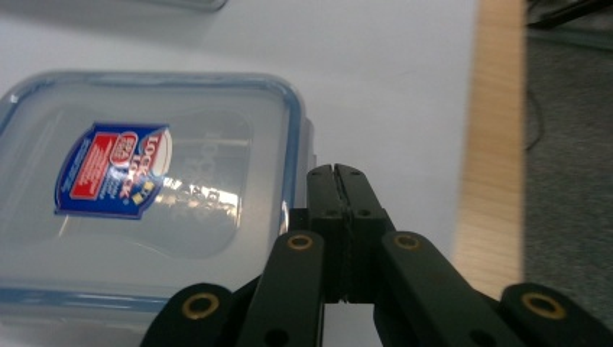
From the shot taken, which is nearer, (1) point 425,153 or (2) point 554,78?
(1) point 425,153

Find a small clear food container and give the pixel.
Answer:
(145,195)

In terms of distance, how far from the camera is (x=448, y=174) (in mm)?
165

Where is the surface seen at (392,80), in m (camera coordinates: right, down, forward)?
(0.053, -0.057, 0.192)

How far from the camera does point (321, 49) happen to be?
205mm

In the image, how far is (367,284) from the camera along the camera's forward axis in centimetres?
7.8

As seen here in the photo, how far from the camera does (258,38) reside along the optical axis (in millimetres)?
211

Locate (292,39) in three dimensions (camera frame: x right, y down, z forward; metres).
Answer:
(-0.009, -0.089, 0.209)

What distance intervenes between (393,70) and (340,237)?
0.488ft

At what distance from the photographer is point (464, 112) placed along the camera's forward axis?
182mm

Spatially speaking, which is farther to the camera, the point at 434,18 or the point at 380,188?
the point at 434,18

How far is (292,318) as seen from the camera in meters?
0.050

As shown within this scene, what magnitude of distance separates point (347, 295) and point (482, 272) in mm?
111

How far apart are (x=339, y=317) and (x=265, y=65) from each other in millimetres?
152

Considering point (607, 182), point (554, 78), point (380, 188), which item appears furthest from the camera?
point (554, 78)

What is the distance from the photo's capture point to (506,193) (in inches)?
6.80

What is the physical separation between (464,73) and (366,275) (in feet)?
0.547

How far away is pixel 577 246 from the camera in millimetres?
802
